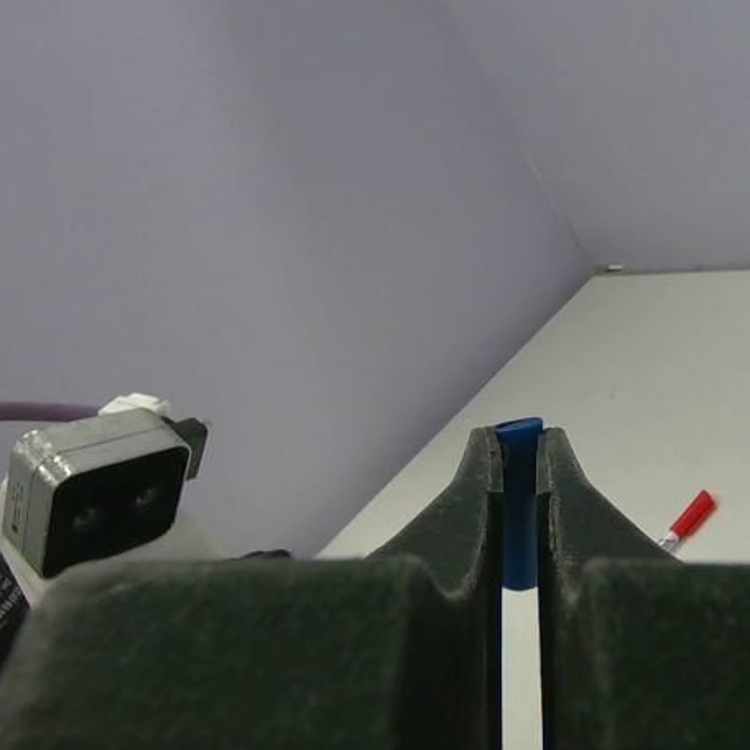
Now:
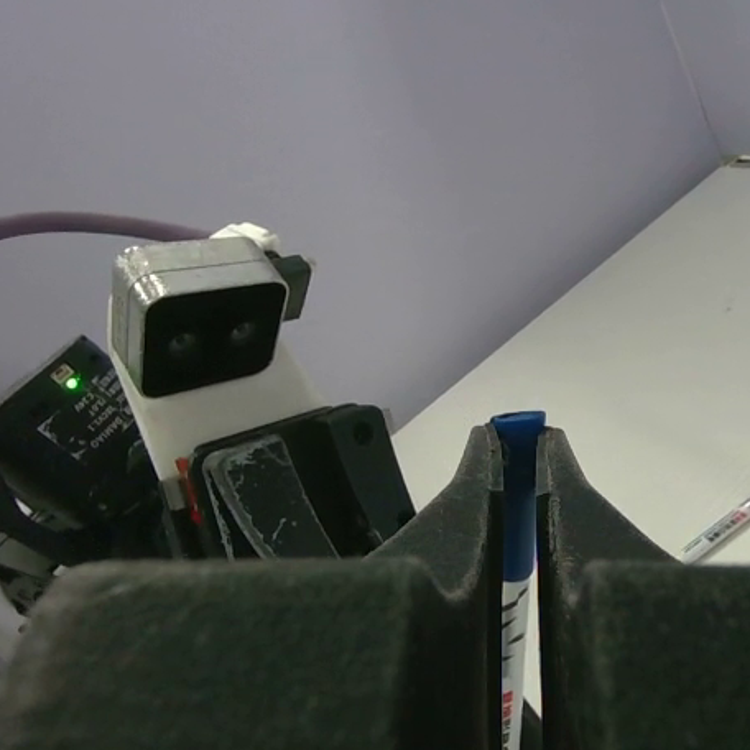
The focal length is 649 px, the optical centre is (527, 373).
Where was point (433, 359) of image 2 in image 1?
[348, 478]
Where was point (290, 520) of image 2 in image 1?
moved
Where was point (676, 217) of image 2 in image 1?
[560, 323]
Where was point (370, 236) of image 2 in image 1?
[278, 366]
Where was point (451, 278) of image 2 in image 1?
[359, 399]
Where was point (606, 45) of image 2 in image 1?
[480, 183]
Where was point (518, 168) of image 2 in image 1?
[413, 293]
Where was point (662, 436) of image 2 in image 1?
hidden
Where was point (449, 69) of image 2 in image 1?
[342, 213]
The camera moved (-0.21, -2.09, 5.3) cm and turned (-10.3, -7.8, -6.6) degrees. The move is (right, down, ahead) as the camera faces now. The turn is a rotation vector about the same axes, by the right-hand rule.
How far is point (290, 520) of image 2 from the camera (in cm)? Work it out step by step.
Match in image 1: it moved, so can't triangulate
Depth ≈ 18.3 cm
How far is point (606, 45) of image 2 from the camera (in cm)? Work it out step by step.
Match in image 1: (480, 183)
Lens distortion: small
With the camera's turn undone = (480, 183) rotated by (10.3, 7.8, 6.6) degrees = (599, 48)
Parallax in x = 599 - 606 = -7 px, too small to triangulate
Depth ≈ 73.8 cm
